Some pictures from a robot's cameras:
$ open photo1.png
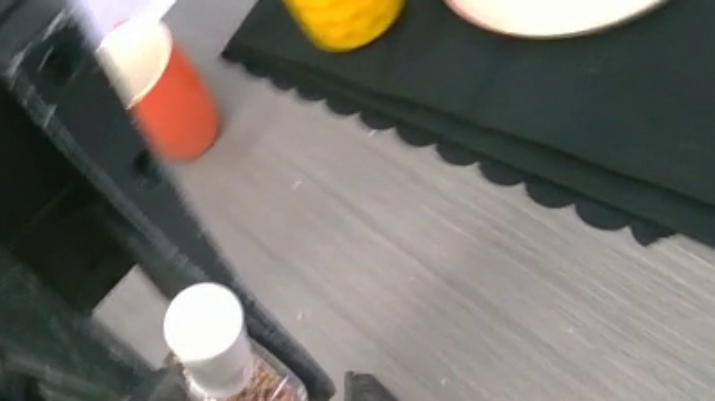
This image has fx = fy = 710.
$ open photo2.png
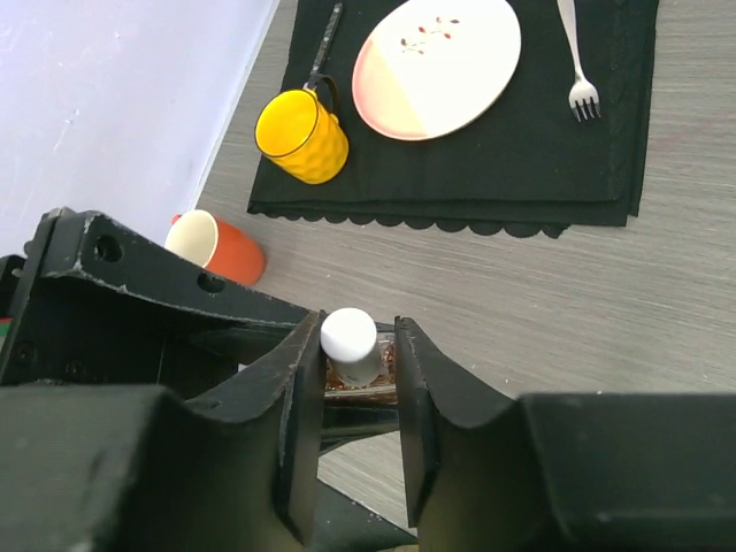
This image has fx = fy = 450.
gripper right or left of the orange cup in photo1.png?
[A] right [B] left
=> [A] right
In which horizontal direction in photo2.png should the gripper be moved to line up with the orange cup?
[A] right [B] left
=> [B] left
